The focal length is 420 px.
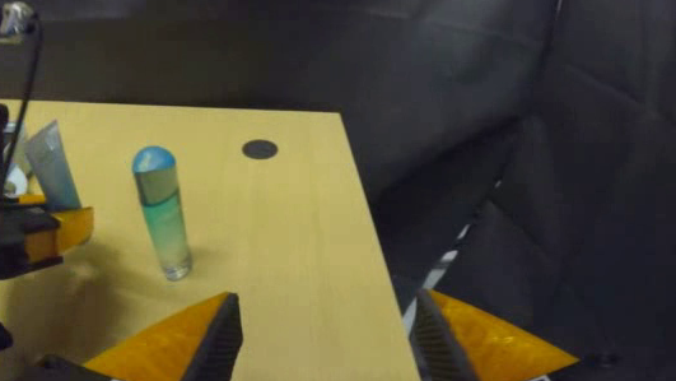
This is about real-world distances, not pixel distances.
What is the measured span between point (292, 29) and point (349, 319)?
564 millimetres

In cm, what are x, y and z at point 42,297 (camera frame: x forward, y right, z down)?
(35.2, -31.2, 14.0)

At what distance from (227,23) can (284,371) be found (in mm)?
637

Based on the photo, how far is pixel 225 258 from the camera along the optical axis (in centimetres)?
46.6

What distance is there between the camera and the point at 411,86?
81.2 centimetres

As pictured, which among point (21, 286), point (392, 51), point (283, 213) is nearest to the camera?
point (21, 286)

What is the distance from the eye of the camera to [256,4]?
2.163 feet

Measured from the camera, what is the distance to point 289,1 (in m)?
0.664

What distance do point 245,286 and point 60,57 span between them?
25.96 inches

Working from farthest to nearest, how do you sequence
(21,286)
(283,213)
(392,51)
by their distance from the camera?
(392,51)
(283,213)
(21,286)

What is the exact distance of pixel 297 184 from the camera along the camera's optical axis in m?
0.609

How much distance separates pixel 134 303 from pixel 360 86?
61.0 centimetres

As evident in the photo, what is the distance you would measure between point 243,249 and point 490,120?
25.85 inches

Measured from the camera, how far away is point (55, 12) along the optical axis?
60.5 cm

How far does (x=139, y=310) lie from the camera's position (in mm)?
376

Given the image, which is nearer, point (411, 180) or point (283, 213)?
point (283, 213)

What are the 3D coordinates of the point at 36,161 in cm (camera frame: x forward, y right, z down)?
(27.3, -24.2, -2.0)

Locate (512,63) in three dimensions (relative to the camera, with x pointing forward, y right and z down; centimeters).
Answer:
(81.3, 38.1, -30.4)

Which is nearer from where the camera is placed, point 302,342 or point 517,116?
point 302,342

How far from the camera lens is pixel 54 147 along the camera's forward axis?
285 mm

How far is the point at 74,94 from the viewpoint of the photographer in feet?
2.392

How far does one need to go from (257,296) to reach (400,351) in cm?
16.0

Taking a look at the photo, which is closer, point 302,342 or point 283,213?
point 302,342
